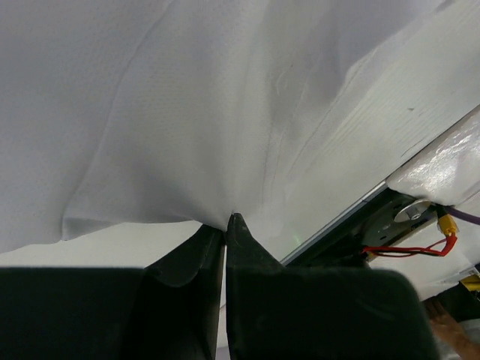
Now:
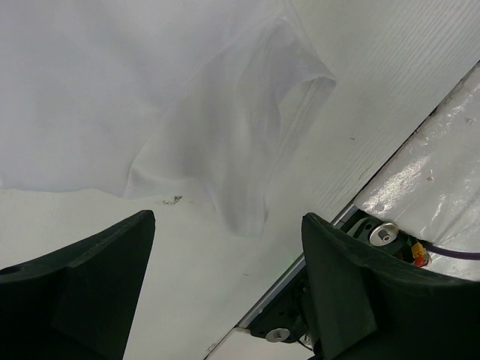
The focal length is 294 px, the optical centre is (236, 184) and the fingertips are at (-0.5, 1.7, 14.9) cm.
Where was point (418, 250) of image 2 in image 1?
[450, 227]
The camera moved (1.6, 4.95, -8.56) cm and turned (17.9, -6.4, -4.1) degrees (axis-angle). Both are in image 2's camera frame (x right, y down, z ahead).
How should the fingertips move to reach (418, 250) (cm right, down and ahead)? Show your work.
Same point in image 1: (450, 227)
Lens distortion: small
Corrected for the turn = (450, 227) rotated by (-17.9, 6.4, 4.1) degrees = (528, 360)
Parallax in x = 528 - 418 = 110 px
Pixels from centre = 528 - 236 = 292 px
Depth = (focal length * move right - pixels from centre * move ahead) / parallax = (294 * 1.6 - 292 * (-8.56)) / 110 = (470.4 - (-2499.52)) / 110 = 2969.92 / 110 = 27.0 cm
Right of the camera ~ 16.9 cm
Down from the camera ~ 6.1 cm
Offset = (right, down, depth) - fingertips = (16.9, 6.1, 27.0) - (-0.5, 1.7, 14.9) = (17.4, 4.4, 12.1) cm
Between the fingers? no
